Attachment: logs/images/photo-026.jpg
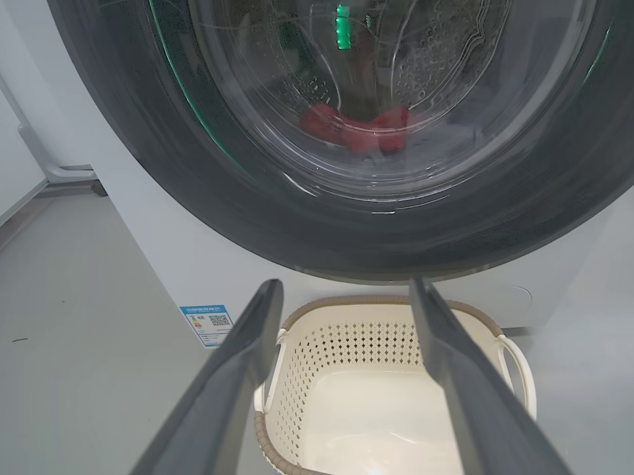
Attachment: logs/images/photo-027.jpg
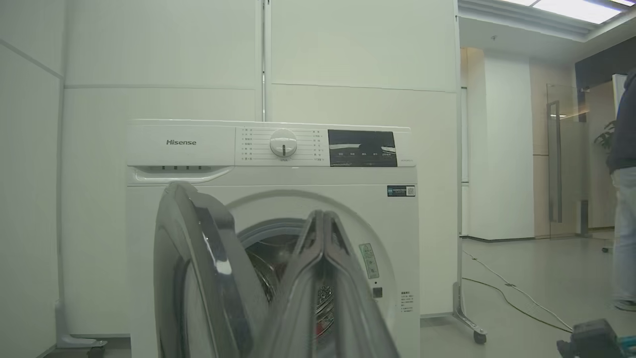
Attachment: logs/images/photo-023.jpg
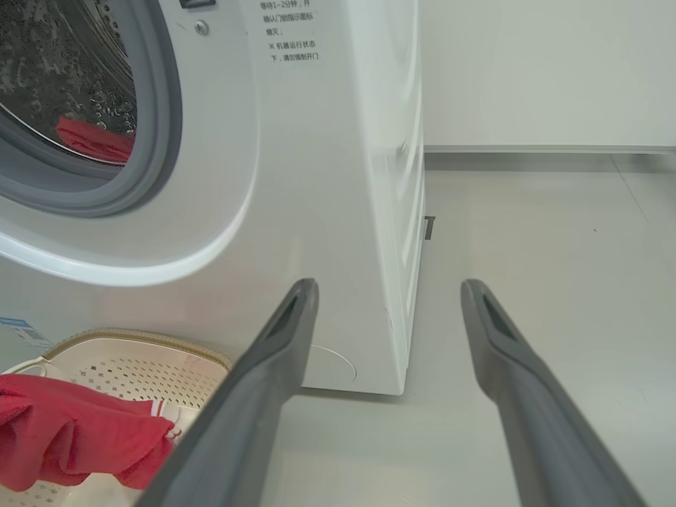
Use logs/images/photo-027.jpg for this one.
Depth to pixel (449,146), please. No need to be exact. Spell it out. one hundred eleven centimetres
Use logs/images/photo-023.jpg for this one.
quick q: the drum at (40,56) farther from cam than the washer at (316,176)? yes
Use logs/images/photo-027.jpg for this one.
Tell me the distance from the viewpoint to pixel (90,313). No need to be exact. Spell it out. eighty-eight centimetres
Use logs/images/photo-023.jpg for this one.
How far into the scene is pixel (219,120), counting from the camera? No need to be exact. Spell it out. twenty-six centimetres
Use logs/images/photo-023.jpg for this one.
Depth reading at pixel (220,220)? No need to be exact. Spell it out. thirty-two centimetres
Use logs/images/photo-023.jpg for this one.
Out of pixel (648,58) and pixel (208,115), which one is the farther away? pixel (648,58)
